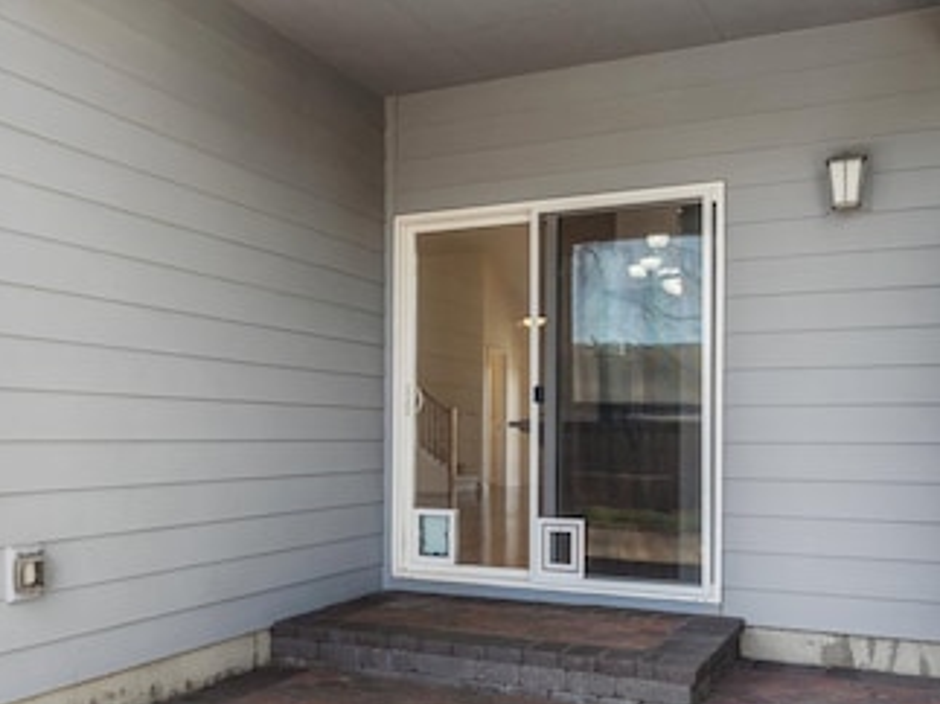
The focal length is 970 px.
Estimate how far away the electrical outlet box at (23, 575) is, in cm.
321.7
